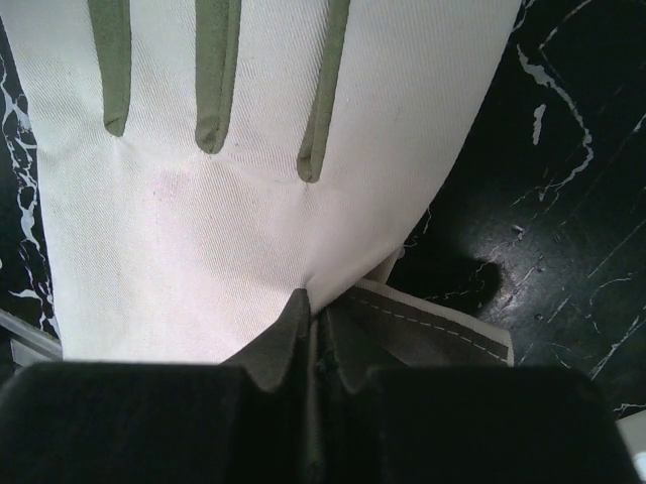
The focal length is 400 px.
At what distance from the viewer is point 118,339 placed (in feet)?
0.646

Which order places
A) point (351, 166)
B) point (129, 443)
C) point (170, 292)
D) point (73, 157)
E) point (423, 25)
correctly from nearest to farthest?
point (129, 443) < point (423, 25) < point (351, 166) < point (73, 157) < point (170, 292)

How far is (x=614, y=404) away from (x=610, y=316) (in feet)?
0.126

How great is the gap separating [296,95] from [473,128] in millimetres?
54

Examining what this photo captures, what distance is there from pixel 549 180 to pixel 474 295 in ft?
0.150

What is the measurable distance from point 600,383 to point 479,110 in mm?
106

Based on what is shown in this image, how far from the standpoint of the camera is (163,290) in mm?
174

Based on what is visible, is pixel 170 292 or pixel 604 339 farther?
pixel 170 292

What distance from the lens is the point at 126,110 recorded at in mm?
137

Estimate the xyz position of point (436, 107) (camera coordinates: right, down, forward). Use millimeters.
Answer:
(32, -40, 113)

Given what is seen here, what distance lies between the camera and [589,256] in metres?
0.122

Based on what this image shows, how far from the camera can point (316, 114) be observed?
120 mm

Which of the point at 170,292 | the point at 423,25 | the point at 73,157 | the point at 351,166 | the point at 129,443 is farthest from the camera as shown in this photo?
the point at 170,292

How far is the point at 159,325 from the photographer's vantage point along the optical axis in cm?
18.5

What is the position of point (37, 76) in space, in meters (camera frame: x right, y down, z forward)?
(-0.097, -0.058, 0.133)

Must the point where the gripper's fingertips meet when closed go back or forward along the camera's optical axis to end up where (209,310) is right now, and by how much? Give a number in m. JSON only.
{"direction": "forward", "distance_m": 0.021}

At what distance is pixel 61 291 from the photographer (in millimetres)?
184

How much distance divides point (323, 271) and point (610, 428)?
0.113 meters

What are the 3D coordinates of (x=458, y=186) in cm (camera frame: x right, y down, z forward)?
(4.3, -1.9, 12.5)

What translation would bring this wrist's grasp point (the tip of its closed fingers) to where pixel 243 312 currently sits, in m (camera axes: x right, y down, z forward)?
(-0.031, 0.008, 0.016)

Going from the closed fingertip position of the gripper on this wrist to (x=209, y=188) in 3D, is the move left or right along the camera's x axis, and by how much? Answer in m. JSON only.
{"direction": "left", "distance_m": 0.039}

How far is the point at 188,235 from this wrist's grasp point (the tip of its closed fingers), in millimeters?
56

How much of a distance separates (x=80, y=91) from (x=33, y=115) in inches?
0.88

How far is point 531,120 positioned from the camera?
11.1cm

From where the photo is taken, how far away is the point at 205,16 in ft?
0.379

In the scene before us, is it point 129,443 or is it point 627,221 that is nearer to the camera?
point 129,443
